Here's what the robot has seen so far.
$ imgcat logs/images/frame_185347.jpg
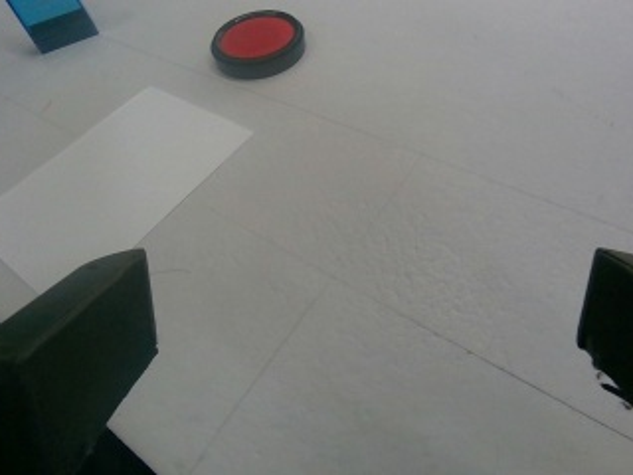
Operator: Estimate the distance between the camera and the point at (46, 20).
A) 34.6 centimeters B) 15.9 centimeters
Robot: A
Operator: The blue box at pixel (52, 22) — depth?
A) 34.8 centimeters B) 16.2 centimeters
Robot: A
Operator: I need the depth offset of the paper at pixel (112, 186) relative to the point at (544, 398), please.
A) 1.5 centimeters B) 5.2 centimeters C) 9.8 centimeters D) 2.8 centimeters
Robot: C
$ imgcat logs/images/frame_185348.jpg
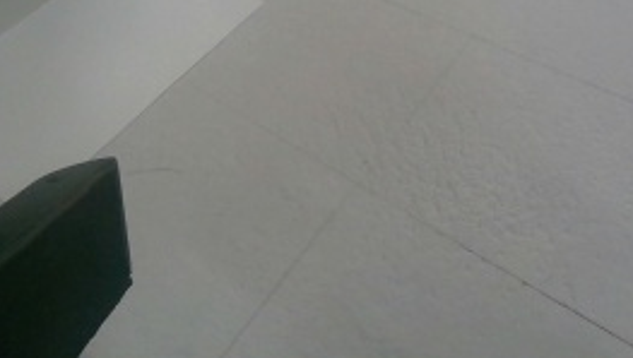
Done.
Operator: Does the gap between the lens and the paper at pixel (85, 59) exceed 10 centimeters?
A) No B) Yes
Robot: B
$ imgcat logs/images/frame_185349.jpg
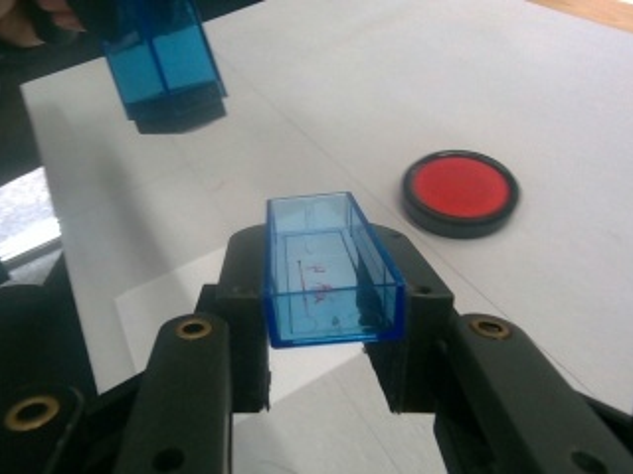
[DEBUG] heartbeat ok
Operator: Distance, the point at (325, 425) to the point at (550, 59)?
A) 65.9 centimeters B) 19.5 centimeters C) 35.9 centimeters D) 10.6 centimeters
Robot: C
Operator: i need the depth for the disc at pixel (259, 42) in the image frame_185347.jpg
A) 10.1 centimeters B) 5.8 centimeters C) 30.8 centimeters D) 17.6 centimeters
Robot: C
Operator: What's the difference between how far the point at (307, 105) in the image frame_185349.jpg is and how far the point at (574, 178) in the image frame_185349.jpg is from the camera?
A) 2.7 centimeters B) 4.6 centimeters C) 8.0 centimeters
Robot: C
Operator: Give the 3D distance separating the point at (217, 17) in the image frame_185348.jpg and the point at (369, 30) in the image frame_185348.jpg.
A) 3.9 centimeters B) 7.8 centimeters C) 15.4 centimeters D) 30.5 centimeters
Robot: B
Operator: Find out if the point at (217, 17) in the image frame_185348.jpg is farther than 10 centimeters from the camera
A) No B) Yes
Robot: B
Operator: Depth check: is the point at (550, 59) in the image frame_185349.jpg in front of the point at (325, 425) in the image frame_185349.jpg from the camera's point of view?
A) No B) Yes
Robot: A
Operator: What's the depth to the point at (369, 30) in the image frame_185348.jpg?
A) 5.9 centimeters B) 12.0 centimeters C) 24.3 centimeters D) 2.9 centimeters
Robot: C
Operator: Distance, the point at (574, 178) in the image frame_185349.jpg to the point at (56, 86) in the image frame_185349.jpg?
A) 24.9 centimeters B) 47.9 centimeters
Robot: B
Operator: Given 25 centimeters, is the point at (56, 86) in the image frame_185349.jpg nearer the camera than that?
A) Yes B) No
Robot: B
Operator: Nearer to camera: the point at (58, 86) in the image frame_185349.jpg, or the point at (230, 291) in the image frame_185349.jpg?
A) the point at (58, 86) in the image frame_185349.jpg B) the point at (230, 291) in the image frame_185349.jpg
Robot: B
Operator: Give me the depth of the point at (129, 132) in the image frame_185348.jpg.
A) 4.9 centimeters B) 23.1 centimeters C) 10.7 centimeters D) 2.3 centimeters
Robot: B
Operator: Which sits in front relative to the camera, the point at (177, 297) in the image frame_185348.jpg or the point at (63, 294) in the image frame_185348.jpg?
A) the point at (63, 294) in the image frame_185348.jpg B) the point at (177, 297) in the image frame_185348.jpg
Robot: A
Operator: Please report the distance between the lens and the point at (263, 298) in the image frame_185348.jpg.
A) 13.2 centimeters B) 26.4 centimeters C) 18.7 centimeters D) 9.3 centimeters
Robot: C
